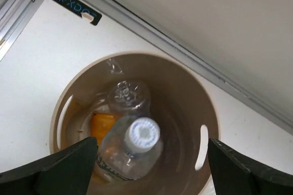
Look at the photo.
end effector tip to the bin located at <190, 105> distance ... 15.2 centimeters
